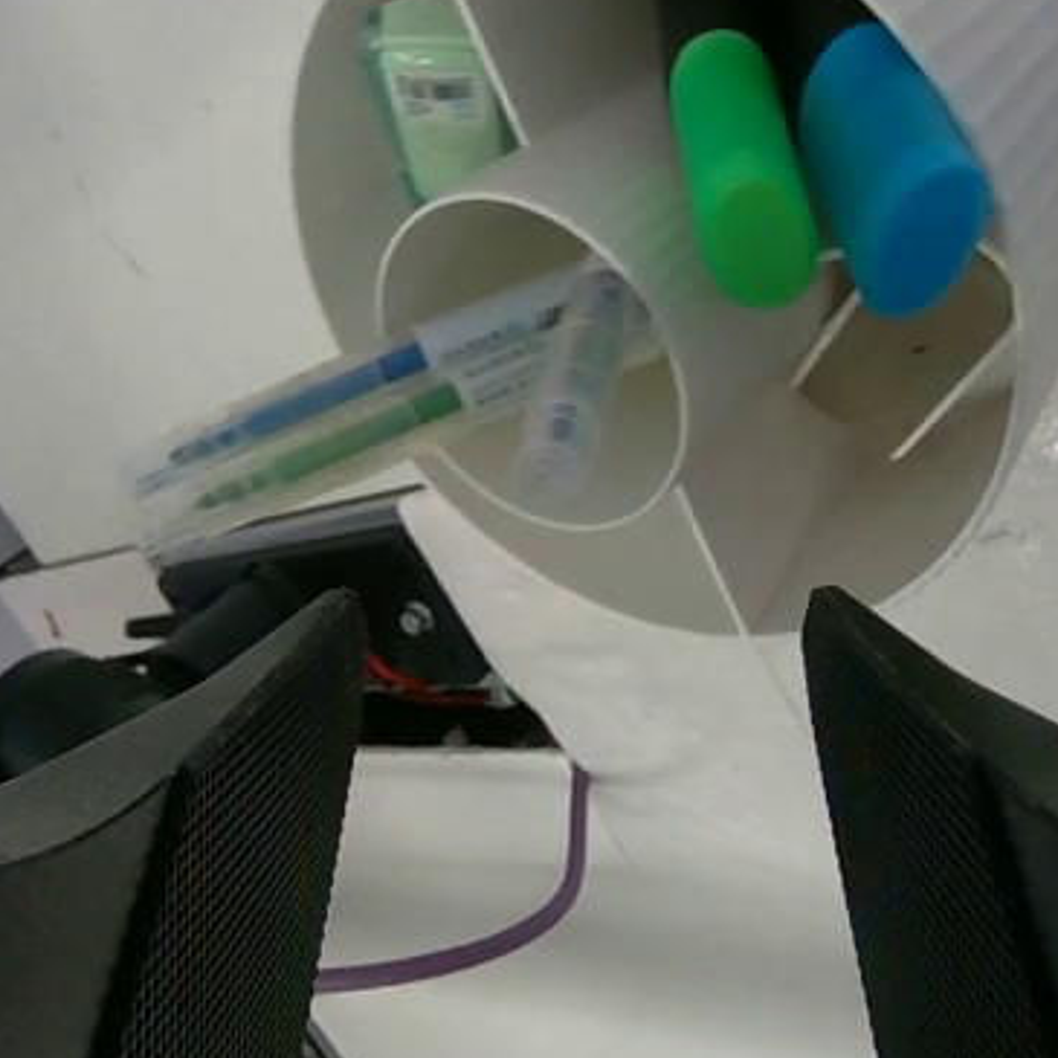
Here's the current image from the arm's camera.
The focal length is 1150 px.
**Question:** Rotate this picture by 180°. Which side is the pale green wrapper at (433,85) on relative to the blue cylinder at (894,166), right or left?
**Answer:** right

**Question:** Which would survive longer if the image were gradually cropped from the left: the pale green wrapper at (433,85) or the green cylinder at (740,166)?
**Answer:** the green cylinder

